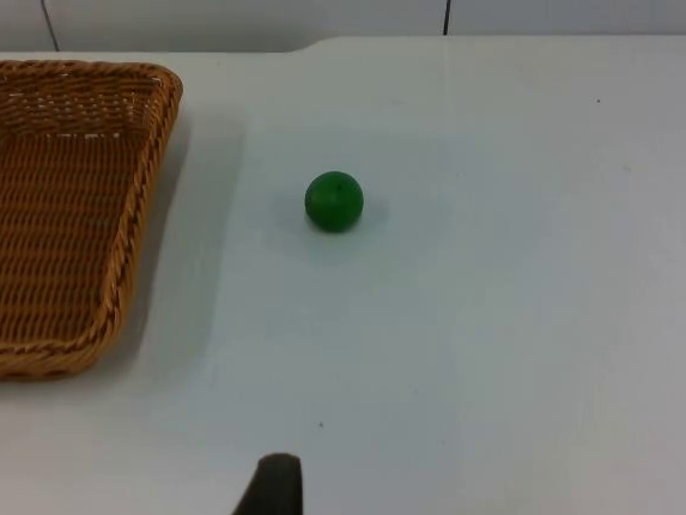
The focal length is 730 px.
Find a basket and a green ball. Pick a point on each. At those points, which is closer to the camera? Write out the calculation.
Basket: at (41, 152), depth: about 60.5 cm
Green ball: at (333, 194), depth: about 53.1 cm
Depths: 53.1 < 60.5
Answer: green ball
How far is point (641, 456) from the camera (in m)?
0.423
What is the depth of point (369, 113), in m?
0.648
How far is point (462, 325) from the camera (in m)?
0.490
